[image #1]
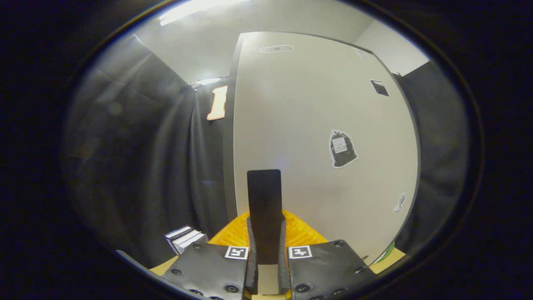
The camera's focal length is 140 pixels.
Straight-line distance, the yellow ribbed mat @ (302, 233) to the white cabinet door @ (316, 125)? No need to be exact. 141 mm
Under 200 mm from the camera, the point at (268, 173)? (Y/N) Y
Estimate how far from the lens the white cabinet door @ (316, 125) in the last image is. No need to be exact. 163 mm
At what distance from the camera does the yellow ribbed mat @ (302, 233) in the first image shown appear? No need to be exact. 90 mm
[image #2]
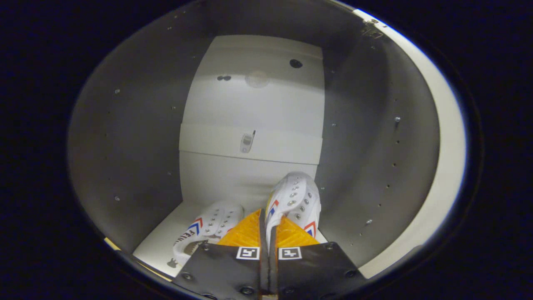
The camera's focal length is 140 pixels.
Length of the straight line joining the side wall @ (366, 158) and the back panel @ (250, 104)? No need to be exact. 259 mm
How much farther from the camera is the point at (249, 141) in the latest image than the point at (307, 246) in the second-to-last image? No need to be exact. 226 mm
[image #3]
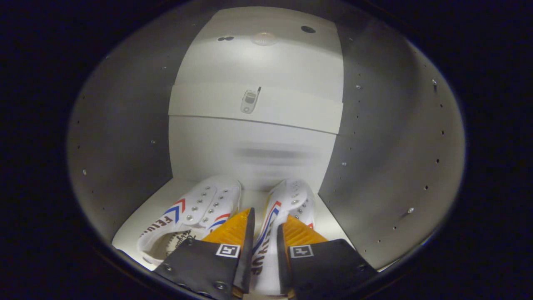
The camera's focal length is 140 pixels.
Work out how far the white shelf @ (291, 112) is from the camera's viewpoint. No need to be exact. 224 mm
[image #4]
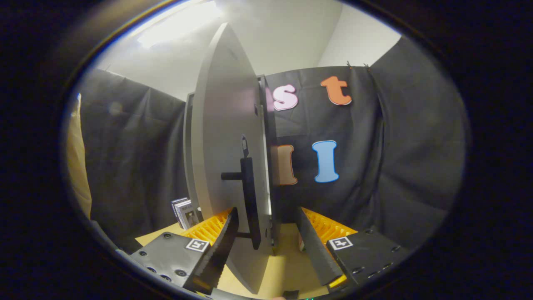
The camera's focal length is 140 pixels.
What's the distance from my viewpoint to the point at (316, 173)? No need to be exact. 803 mm
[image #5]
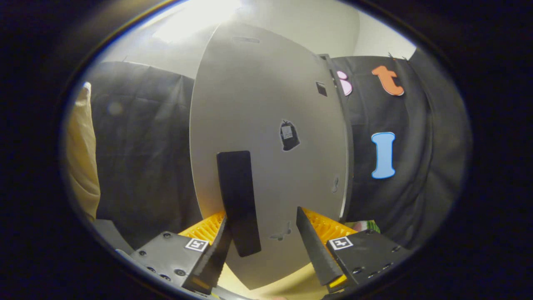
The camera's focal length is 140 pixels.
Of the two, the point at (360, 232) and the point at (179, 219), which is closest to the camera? The point at (360, 232)
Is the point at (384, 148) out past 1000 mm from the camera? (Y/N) N
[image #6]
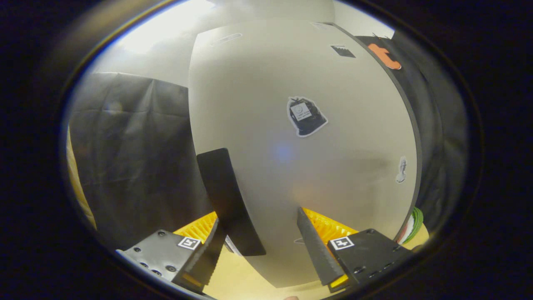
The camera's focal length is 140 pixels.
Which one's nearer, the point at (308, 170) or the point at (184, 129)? The point at (308, 170)
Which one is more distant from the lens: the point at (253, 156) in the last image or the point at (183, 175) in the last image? The point at (183, 175) in the last image
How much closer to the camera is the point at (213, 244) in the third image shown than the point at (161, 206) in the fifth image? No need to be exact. 571 mm
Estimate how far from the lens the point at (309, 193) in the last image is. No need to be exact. 144 mm
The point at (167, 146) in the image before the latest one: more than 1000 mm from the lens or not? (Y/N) N
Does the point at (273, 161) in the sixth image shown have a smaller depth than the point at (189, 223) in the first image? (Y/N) Y
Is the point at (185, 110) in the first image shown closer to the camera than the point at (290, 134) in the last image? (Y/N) N
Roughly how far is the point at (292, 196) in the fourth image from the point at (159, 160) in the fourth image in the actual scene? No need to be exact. 1089 mm
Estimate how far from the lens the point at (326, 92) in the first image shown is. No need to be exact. 167 mm
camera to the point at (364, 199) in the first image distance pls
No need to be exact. 144 mm
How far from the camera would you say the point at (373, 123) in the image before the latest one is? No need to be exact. 579 mm
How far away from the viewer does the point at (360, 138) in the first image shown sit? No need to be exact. 155 mm
